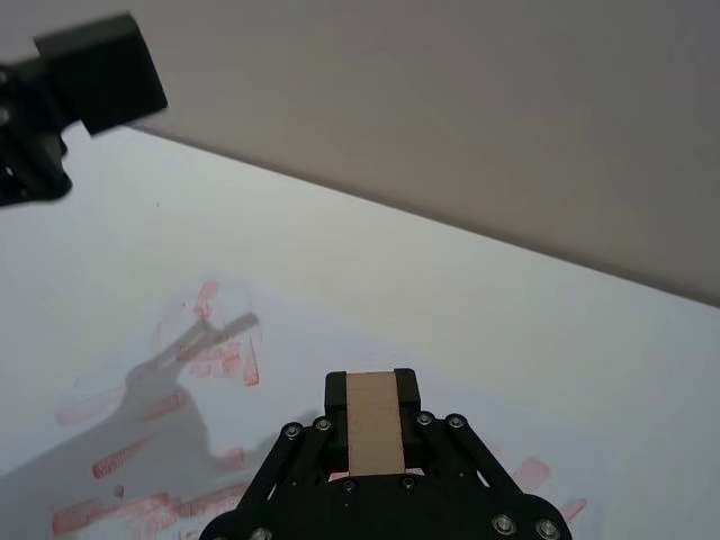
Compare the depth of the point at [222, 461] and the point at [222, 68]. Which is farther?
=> the point at [222, 68]
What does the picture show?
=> A black robotic gripper holding a tan block over a white surface with reddish marks on it.
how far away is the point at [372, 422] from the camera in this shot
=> Close to 144mm.
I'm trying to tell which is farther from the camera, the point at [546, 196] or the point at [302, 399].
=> Farther: the point at [546, 196]
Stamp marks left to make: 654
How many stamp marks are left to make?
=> 654 stamp marks
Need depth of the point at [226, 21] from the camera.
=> Close to 349mm.
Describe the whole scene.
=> A black gripper holds a tan rectangular block above a white surface, where a pale sheet is covered in reddish marks. Another black mechanical part is visible at the upper left, and shadows fall across the sheet. A plain greyish wall rises behind the surface.
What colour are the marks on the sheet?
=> Pinkish red
